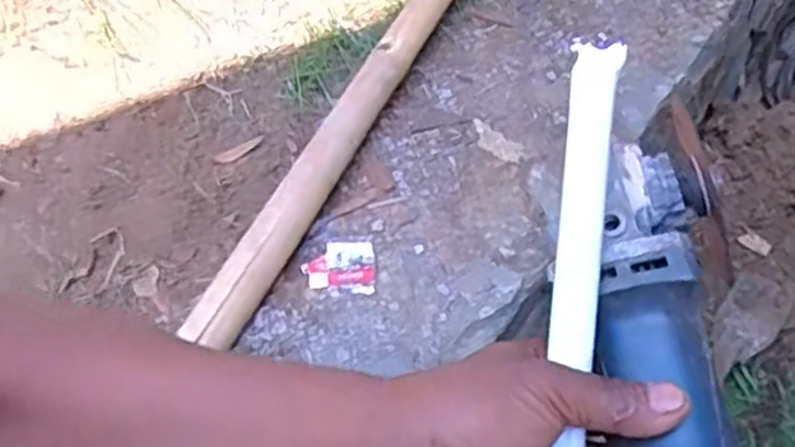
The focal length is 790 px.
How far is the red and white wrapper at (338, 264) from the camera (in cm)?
92.6
